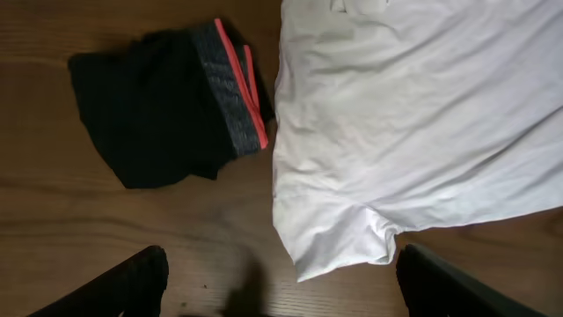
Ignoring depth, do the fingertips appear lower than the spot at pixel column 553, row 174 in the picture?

Yes.

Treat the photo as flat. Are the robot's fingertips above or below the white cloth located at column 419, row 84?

In the photo, the robot's fingertips are below the white cloth located at column 419, row 84.

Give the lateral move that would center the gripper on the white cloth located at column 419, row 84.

Roughly 216 millimeters right.

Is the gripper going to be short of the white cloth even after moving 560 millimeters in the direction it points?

no

